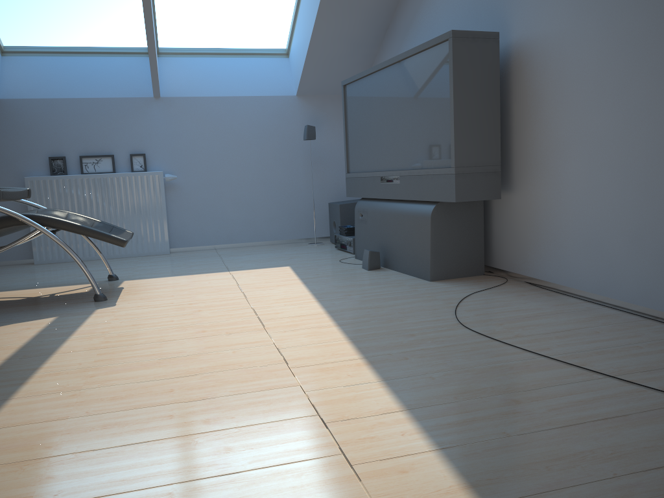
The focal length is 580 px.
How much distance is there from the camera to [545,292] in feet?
10.2

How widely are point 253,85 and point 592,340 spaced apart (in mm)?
4461

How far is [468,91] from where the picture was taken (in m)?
3.24

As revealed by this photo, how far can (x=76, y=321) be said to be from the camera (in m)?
2.95

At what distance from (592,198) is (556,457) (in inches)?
70.0

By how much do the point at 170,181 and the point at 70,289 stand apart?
1.96m

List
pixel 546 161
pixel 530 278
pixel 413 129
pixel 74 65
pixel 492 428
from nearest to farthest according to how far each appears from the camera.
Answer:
pixel 492 428 < pixel 546 161 < pixel 530 278 < pixel 413 129 < pixel 74 65

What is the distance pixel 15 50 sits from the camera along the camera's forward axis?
537 centimetres

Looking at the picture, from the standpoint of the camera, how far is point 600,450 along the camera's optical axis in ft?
4.50

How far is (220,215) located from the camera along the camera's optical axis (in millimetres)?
5774

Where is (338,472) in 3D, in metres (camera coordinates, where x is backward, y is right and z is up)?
(-1.33, 0.02, -0.52)

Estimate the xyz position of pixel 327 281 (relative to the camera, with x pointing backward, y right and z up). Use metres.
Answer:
(-3.75, -0.03, -0.21)

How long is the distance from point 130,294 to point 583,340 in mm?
2649

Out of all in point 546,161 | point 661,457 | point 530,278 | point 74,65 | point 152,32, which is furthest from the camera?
point 74,65

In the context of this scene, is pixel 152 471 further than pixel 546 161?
No

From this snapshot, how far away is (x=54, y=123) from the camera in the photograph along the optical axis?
5287 millimetres

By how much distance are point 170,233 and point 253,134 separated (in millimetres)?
1286

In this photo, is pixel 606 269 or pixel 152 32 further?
pixel 152 32

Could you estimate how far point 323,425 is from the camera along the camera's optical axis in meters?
1.58

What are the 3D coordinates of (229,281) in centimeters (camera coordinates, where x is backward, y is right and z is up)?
(-390, -70, -22)

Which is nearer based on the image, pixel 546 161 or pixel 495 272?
pixel 546 161

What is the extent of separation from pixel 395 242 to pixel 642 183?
176 cm

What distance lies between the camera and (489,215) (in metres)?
3.73
